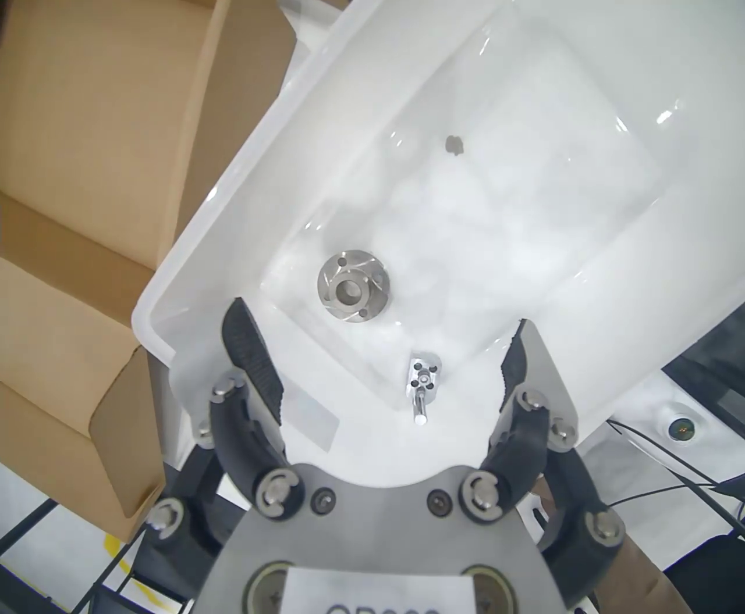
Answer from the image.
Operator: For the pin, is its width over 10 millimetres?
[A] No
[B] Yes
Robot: [B]
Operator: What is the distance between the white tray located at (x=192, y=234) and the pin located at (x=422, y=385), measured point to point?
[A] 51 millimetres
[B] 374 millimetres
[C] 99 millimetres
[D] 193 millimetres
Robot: [D]
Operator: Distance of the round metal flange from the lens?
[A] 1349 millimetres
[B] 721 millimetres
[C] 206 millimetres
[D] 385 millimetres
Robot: [C]
